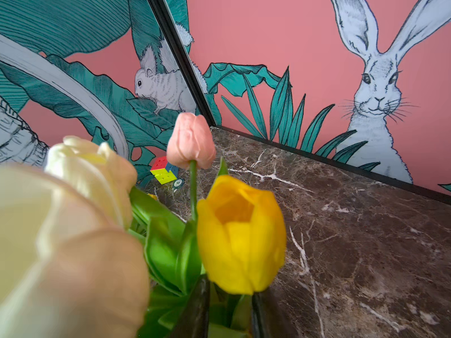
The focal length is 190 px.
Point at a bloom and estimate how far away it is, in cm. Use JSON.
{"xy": [190, 145], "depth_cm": 12.6}
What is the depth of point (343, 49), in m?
0.308
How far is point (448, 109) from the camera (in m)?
0.265
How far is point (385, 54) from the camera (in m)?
0.276
